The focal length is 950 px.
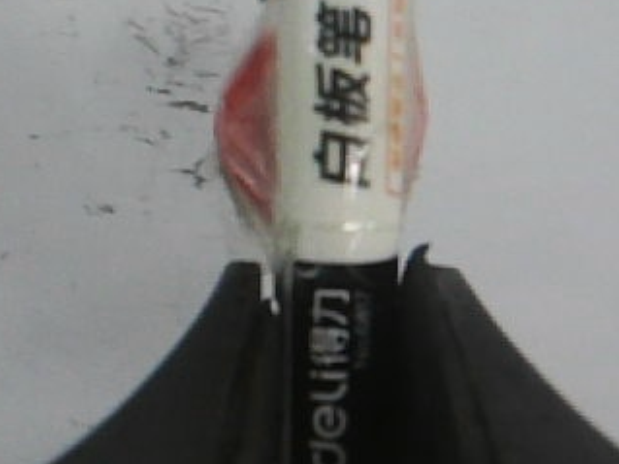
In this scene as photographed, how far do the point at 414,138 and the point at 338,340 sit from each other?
25 mm

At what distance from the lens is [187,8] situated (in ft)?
0.700

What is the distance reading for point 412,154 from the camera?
0.373 ft

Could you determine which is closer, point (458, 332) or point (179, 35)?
point (458, 332)

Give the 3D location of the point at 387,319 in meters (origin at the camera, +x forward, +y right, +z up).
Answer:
(0.112, 0.009, -0.010)

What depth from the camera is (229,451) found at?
0.078 meters

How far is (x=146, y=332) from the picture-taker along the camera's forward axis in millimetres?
242

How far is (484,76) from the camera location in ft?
0.727

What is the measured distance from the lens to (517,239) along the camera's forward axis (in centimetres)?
23.7

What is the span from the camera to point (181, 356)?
0.096 m

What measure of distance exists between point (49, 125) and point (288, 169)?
0.129 meters

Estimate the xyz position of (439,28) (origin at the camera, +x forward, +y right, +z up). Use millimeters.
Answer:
(217, 30, 47)

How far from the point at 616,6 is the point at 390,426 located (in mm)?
142

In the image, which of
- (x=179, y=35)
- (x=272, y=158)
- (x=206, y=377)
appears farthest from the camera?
(x=179, y=35)

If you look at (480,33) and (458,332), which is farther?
(480,33)

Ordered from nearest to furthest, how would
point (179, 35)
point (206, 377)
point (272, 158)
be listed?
point (206, 377) → point (272, 158) → point (179, 35)

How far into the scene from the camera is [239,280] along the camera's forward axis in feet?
0.373

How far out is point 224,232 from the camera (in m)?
0.233

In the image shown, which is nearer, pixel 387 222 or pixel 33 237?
pixel 387 222

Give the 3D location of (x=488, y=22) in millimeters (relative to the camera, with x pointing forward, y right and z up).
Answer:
(217, 42, 49)

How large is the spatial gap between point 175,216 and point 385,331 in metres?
0.127

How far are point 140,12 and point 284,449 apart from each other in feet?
0.429
